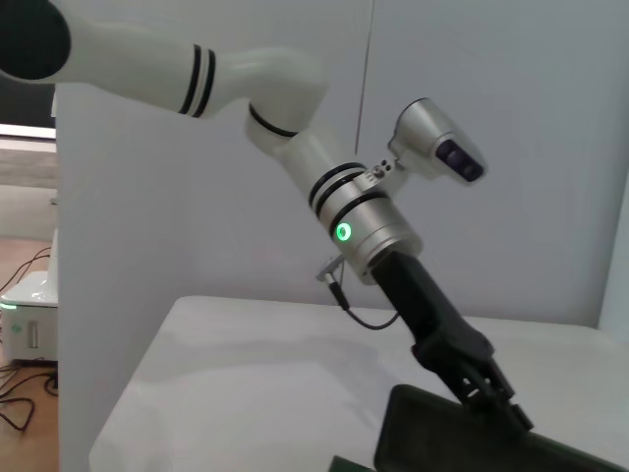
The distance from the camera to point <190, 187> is 78.9 cm.
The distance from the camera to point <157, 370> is 58.6 cm.
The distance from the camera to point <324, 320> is 76.7 cm.
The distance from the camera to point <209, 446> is 47.1 cm.
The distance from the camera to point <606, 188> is 81.5 cm.
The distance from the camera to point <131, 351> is 84.0 cm.
